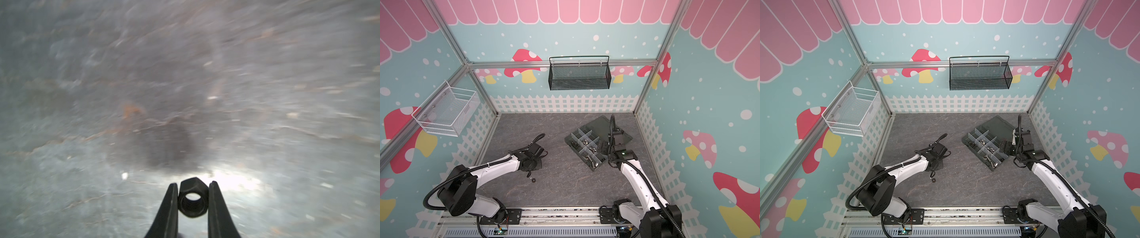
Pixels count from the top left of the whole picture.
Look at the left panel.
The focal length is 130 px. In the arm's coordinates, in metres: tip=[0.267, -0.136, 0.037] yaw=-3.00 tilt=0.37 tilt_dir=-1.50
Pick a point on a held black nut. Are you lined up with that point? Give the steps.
Held black nut: at (193, 213)
Where the gripper would land: (190, 168)
Error right in the image: about 0.001 m
Error up in the image: about -0.009 m
Image right, in the arm's axes = (cos(yaw), sin(yaw)) = (cos(-3.00), sin(-3.00)) = (-0.990, -0.141)
Image up, in the arm's axes = (-sin(yaw), cos(yaw)) = (0.141, -0.990)
Move = error right * image right + error up * image up = 0.001 * (-0.990, -0.141) + (-0.009) * (0.141, -0.990) = (-0.002, 0.009) m
New position = tip + move = (0.267, -0.136) + (-0.002, 0.009) = (0.265, -0.127) m
Distance to move = sqrt((-0.002)^2 + 0.009^2) = 0.009 m
Lined up (within 0.02 m)? 0.009 < 0.02, so yes
